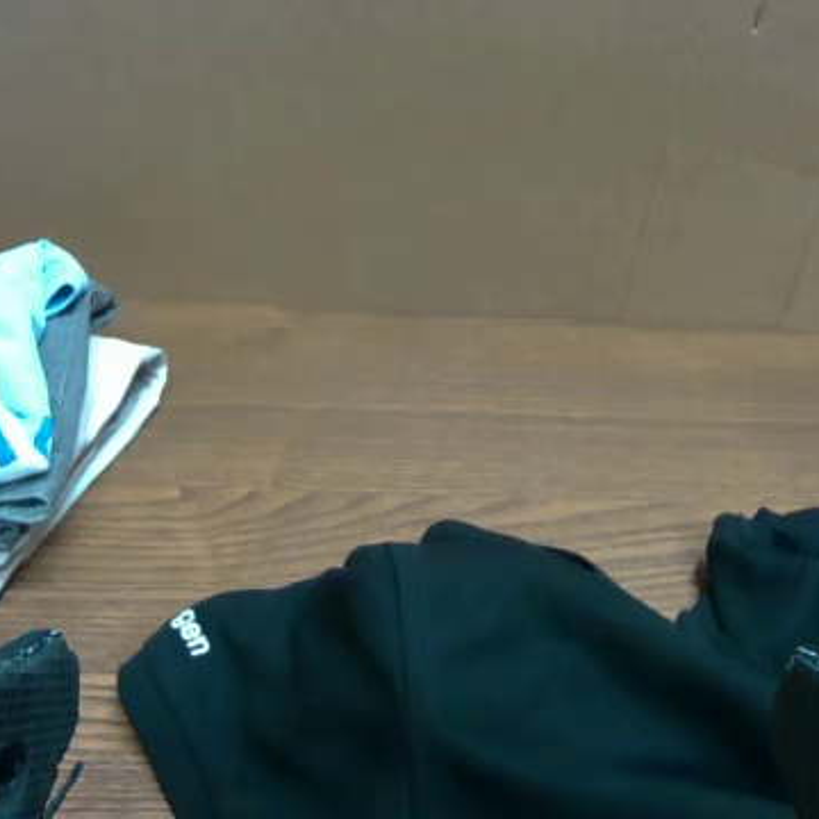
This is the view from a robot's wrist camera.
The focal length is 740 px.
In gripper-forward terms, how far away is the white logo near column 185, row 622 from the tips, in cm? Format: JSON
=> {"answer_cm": 14.4}
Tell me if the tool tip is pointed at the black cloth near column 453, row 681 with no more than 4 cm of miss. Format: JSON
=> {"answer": false}
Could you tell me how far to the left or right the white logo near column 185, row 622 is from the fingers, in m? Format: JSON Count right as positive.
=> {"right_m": -0.093}
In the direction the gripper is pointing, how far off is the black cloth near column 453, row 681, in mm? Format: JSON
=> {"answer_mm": 86}
